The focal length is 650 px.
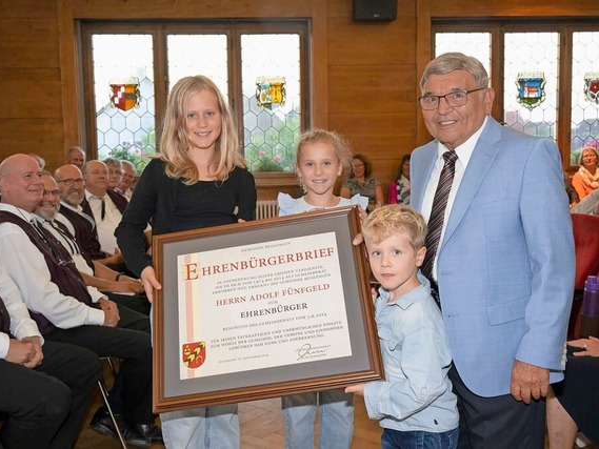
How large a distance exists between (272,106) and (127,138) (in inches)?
78.9

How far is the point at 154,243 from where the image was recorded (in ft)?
6.65

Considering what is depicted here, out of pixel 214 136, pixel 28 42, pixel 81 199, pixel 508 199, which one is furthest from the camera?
pixel 28 42

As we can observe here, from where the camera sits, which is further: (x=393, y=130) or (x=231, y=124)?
(x=393, y=130)

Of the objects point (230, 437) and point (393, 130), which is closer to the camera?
point (230, 437)

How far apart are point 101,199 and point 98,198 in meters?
0.03

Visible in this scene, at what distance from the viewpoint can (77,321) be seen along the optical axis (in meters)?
3.30

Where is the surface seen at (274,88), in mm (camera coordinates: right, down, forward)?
(-342, -1839, 8803)

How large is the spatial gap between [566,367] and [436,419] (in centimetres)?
100

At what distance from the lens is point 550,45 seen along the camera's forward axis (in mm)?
9280

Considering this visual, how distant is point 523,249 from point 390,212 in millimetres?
375

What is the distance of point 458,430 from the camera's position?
1.96 meters

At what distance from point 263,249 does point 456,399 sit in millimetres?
707

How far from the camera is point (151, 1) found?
329 inches

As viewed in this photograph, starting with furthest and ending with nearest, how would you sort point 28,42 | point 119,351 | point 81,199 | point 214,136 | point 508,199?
point 28,42, point 81,199, point 119,351, point 214,136, point 508,199

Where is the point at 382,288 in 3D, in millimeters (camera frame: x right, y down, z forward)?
(257, 199, 2011)

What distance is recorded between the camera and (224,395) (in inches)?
70.2

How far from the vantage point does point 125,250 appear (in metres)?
2.19

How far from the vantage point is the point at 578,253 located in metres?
3.69

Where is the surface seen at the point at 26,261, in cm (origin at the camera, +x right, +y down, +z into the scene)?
(-133, 18, 315)

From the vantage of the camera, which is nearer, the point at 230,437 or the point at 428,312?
the point at 428,312

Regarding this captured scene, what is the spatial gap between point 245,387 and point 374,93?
24.2 ft

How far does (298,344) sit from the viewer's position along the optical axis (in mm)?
1819
